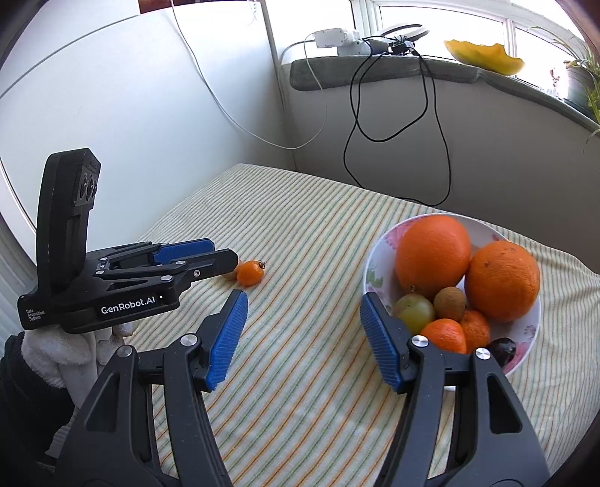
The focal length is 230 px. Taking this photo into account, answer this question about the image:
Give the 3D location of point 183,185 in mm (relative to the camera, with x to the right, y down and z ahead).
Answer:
(-234, -104, 408)

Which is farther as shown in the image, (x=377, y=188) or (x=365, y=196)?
(x=377, y=188)

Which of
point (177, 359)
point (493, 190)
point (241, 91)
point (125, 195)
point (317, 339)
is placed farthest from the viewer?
point (241, 91)

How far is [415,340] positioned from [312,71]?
548 mm

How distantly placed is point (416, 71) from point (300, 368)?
0.48m

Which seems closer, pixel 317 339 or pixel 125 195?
pixel 317 339

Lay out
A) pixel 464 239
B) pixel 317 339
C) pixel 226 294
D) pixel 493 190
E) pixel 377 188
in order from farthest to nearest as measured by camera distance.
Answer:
pixel 377 188
pixel 493 190
pixel 226 294
pixel 317 339
pixel 464 239

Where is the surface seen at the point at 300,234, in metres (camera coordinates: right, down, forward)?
(-0.002, -0.004, 0.278)

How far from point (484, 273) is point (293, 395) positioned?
171 millimetres

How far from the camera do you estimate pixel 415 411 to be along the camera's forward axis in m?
0.04

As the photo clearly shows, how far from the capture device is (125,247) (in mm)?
176

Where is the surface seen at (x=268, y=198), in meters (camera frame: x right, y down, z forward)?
(-0.051, -0.059, 0.347)

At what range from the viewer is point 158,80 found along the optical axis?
0.28 meters

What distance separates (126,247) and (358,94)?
0.47 m

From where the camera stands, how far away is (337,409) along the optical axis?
13.4cm

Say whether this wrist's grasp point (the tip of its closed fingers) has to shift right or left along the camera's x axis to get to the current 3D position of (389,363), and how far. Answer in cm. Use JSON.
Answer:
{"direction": "right", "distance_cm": 3.1}

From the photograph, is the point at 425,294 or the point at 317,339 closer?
the point at 425,294

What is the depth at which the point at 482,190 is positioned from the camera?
1.227 ft

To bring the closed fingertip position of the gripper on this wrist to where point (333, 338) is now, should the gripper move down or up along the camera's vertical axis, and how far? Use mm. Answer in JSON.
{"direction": "down", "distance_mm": 49}

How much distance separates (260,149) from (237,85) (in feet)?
0.57

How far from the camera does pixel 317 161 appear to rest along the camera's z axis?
60.2 cm

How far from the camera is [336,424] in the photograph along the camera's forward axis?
0.12 meters

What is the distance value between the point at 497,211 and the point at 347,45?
0.49 meters

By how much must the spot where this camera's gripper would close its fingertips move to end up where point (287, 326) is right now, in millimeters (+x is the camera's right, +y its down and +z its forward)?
(-14, 44, 67)

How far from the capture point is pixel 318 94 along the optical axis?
18.29 inches

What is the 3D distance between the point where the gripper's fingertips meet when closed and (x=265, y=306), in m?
0.10

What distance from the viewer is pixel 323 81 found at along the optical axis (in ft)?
1.41
